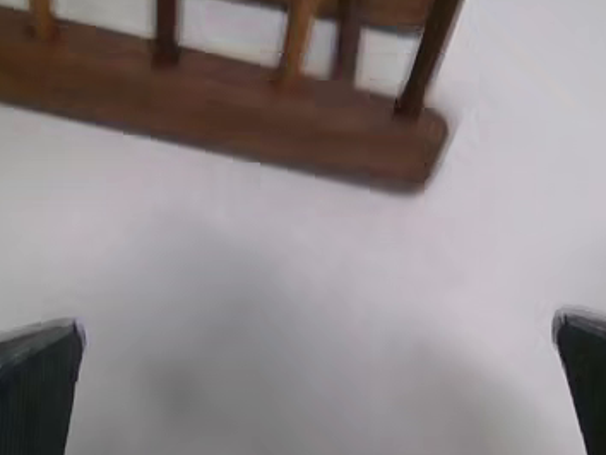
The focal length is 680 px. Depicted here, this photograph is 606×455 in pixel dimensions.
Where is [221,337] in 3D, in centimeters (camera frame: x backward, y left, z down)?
(-15.9, 1.9, 2.6)

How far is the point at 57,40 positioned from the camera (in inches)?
7.73

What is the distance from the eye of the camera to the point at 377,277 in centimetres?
18.5

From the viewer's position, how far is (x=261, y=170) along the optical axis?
8.16 inches

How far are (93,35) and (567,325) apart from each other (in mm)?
159

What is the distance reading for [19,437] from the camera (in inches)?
2.89

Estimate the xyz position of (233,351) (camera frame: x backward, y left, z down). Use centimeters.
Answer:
(-15.7, 1.6, 2.9)

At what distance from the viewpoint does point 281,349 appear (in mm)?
160

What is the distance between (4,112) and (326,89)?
0.10 m

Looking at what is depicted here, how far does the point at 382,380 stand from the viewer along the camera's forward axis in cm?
15.9

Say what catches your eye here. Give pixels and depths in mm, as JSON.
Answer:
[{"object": "rack", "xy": [158, 86], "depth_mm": 194}]

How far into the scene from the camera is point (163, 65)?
0.20 metres

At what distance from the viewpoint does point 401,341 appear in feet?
0.55

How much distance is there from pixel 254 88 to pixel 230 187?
29 mm

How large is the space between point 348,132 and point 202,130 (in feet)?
0.14
